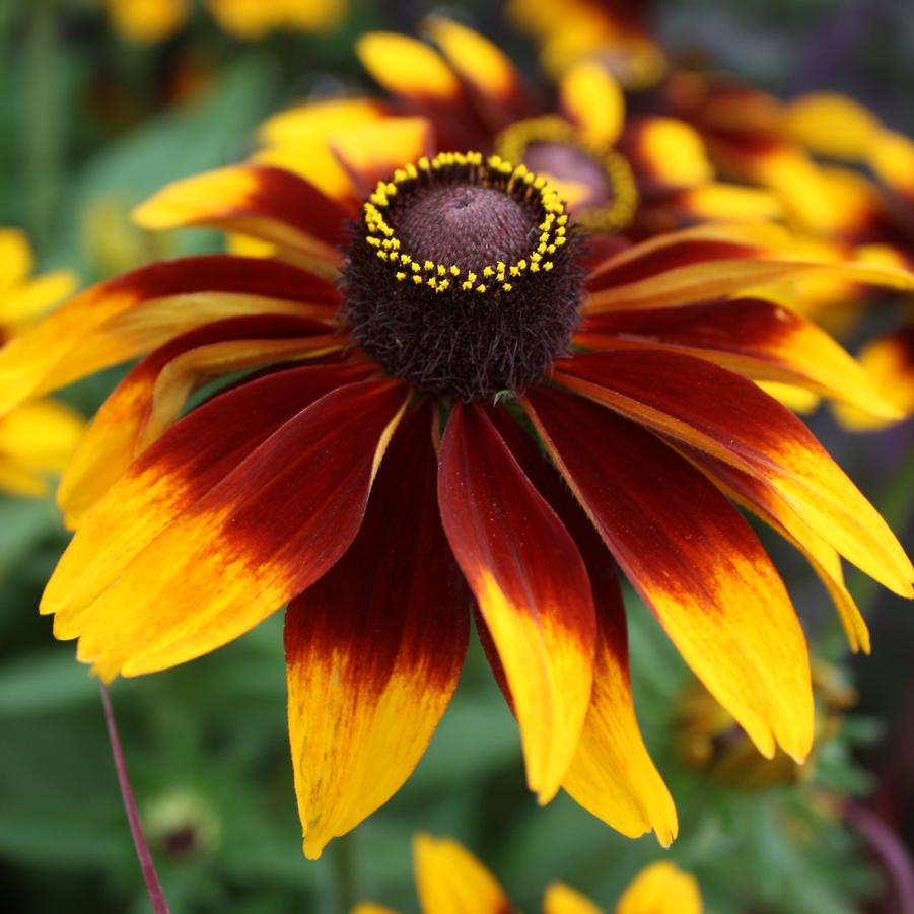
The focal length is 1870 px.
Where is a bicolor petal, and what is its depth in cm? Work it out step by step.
Location: (376, 647)
Opposite edges: (319, 854), (431, 410)
Size in pixels = sqrt((431 - 319)**2 + (854 - 410)**2) = 458 px
True size ~ 3.7 cm
Distance = focal length * true size / size in pixels = 1870 * 3.7 / 458 = 15.1 cm
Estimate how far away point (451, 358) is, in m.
0.16
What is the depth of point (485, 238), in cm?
16.4
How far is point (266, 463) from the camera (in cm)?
15.1
